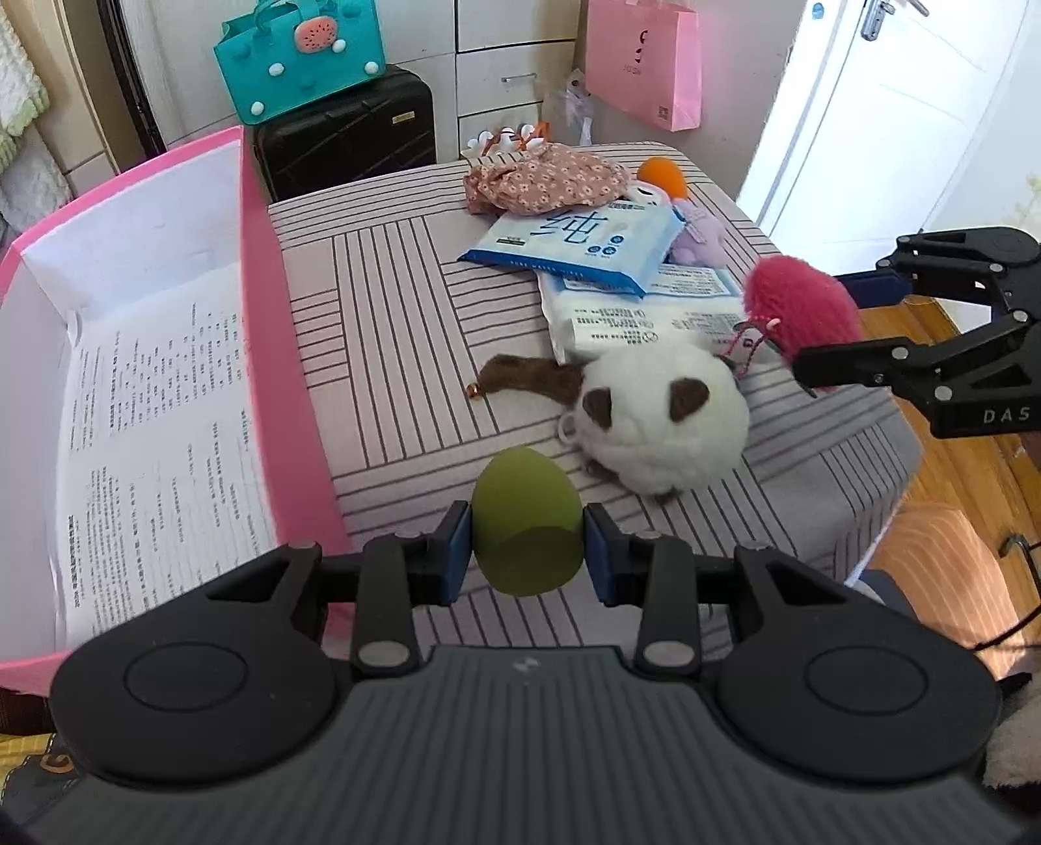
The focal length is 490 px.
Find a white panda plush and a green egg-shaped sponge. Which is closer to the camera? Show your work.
White panda plush: at (659, 415), depth ~ 19.6 cm
Green egg-shaped sponge: at (526, 503), depth ~ 14.0 cm
Compare the depths: 14.0 < 19.6
Answer: green egg-shaped sponge
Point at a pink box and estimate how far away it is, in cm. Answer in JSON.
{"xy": [186, 215], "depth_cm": 25.5}
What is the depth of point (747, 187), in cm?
79.7
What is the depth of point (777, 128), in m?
0.68
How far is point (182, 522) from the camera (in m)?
0.21
